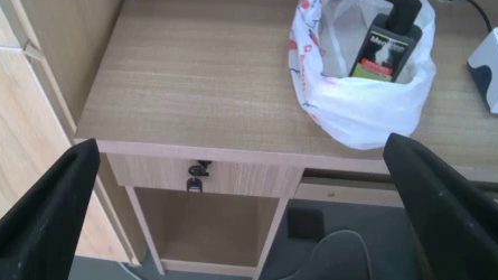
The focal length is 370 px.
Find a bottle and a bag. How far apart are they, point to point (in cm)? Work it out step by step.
Bottle: pixel (393, 35), depth ~ 46.6 cm
Bag: pixel (360, 108), depth ~ 43.4 cm
Difference in the image plane ~ 11.2 cm
Depth difference = 46.6 - 43.4 = 3.2 cm
Total distance = sqrt(difference in the image plane**2 + depth difference**2) = sqrt(11.2**2 + 3.2**2) = 11.6 cm
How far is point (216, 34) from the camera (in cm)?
61.4
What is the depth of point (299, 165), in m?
0.49
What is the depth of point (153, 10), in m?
0.65
